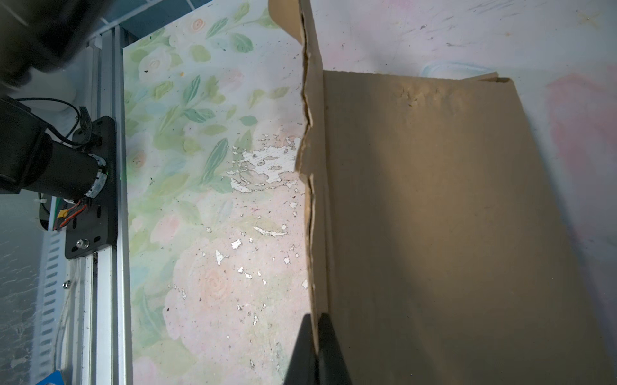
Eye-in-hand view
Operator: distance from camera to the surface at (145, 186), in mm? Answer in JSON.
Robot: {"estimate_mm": 301}
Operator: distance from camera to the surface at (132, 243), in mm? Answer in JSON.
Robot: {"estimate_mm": 280}
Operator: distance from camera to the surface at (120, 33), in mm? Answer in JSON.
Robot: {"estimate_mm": 414}
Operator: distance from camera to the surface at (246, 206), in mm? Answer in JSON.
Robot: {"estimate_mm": 261}
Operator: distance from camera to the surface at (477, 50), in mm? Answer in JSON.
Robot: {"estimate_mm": 255}
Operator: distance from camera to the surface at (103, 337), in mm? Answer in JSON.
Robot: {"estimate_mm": 253}
